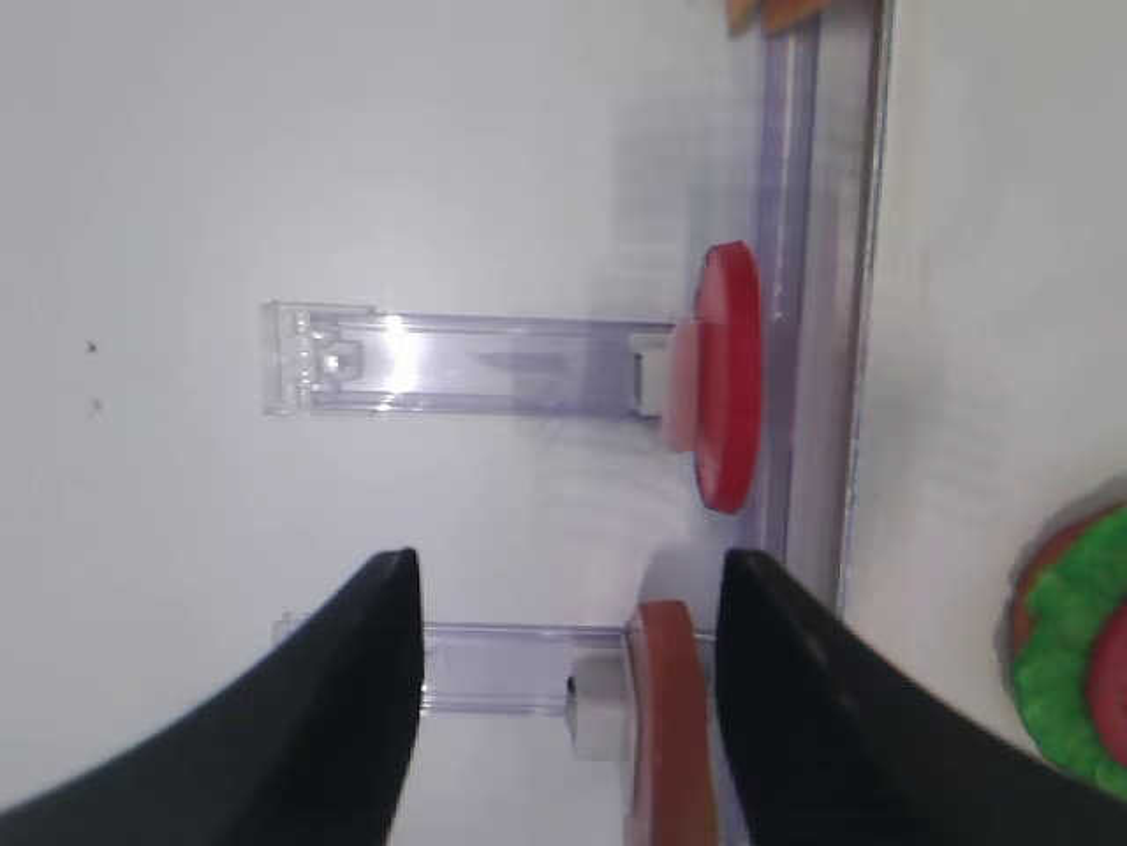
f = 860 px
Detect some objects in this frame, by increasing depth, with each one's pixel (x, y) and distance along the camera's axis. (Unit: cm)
red disc: [728, 316], 22.3 cm
orange wooden piece: [673, 804], 22.6 cm

